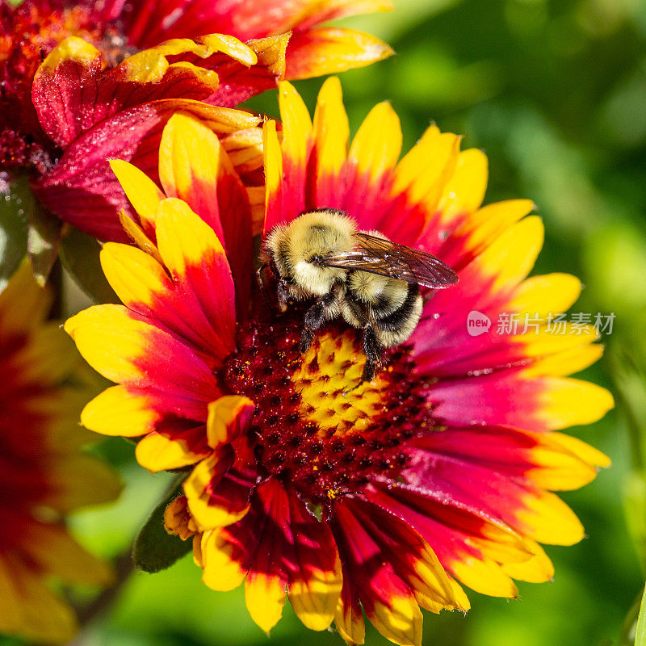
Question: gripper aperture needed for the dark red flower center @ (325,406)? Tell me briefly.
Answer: I'd say 1.8 cm.

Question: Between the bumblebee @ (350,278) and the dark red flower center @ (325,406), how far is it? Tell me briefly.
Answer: Best guess: 1.2 cm.

